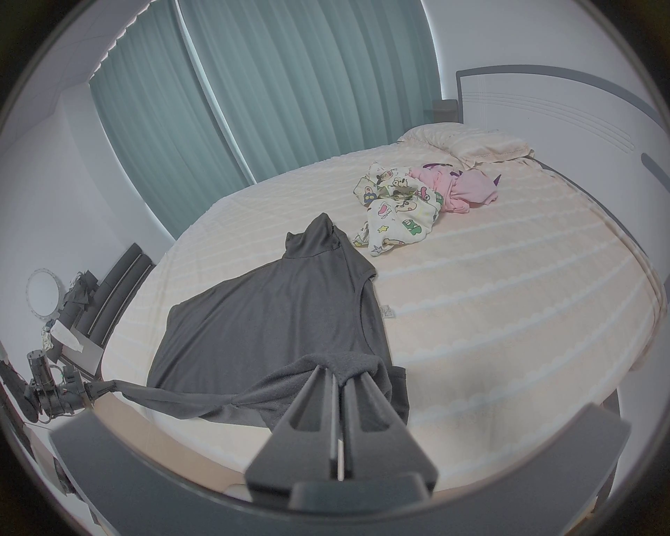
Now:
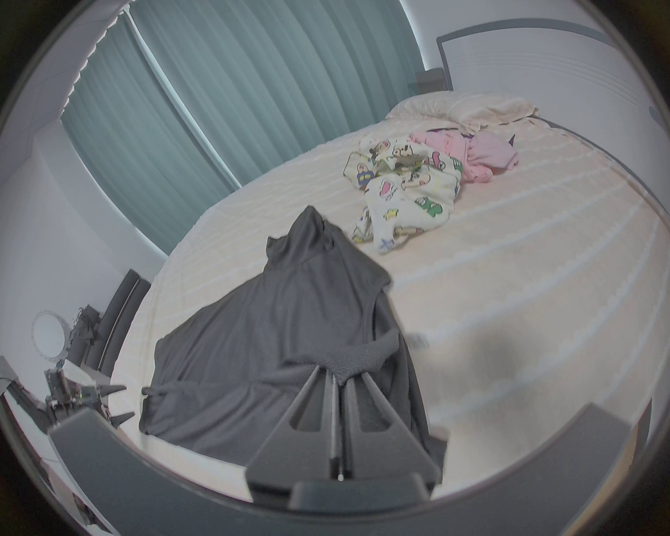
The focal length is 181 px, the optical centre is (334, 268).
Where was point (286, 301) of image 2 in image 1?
[299, 281]
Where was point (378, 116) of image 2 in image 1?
[391, 137]
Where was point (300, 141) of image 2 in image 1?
[317, 148]
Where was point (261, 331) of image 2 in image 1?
[277, 300]
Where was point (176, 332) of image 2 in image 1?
[194, 299]
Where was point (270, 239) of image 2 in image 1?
[289, 234]
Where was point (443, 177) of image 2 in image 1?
[426, 206]
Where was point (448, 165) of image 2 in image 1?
[431, 198]
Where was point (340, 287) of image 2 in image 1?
[341, 275]
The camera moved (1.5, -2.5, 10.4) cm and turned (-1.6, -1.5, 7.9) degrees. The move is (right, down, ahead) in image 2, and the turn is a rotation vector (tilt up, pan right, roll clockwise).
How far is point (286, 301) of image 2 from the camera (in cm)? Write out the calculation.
Same point in image 1: (299, 281)
Lens distortion: small
Without the rotation = (299, 281) rotated by (1.6, 1.5, -7.9) degrees = (306, 280)
Parallax in y = 280 - 301 = -21 px
Pixels from centre = 280 - 268 = 12 px
Depth = (focal length * move down - pixels from centre * move ahead) / parallax = (181 * (-2.5) - 12 * 10.4) / (-21) = (-452.5 - 124.8) / (-21) = -577.3 / (-21) = 27.5 cm
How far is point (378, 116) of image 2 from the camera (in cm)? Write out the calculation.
Same point in image 1: (391, 137)
Lens distortion: too large to triangulate
Depth by eye ~ 113.7 cm
